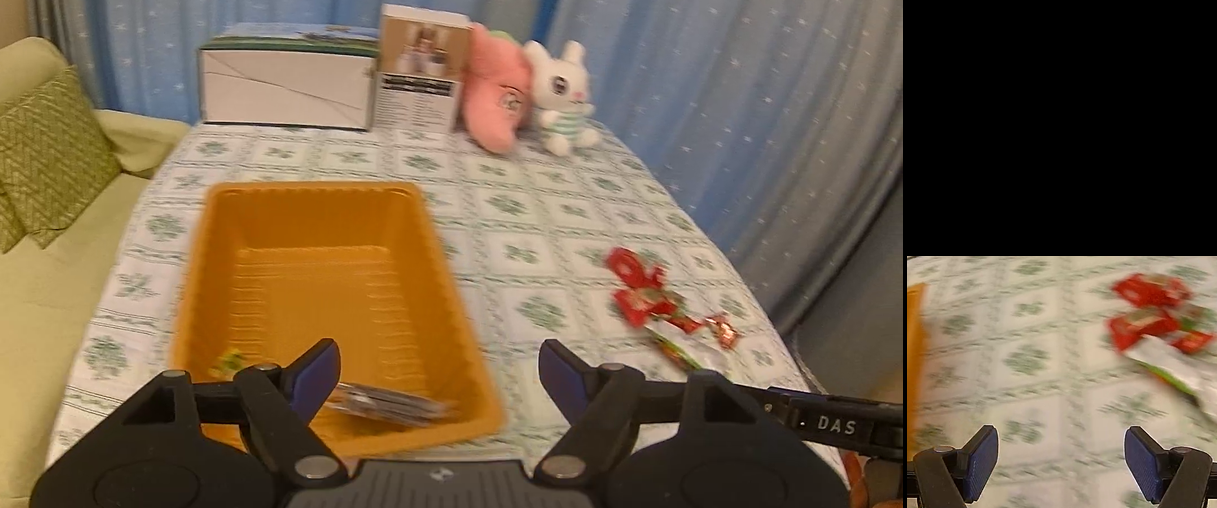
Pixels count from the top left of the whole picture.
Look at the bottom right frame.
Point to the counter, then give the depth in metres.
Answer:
(1042, 286), 0.463 metres

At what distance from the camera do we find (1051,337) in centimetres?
40.1

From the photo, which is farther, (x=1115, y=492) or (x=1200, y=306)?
(x=1200, y=306)

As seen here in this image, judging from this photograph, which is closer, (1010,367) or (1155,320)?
(1155,320)

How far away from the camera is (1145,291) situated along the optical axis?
14.88 inches

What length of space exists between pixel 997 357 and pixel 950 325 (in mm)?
112

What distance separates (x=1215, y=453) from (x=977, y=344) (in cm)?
29.8

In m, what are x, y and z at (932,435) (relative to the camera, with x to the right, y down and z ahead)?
(-0.135, 0.058, 0.356)

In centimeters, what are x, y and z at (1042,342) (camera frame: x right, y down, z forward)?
(-2.1, -4.5, 39.9)

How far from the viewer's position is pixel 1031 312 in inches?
17.27

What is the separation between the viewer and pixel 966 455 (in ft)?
0.33

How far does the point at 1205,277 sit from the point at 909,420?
1.243 ft

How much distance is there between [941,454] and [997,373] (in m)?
0.29

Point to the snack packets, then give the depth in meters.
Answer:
(1162, 324), 0.339 meters

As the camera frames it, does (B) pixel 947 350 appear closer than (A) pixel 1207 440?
No

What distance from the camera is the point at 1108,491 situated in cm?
27.3

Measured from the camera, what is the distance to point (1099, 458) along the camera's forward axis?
11.57 inches

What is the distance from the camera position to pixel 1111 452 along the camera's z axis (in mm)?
294

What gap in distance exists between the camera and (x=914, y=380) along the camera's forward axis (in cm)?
38.1
